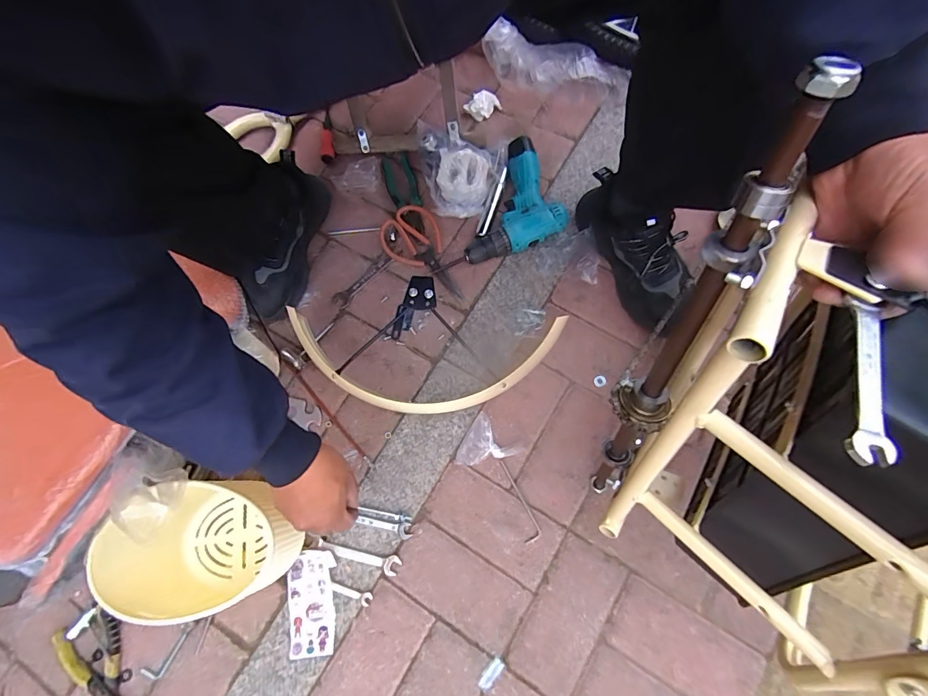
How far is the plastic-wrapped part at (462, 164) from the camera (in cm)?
76.9
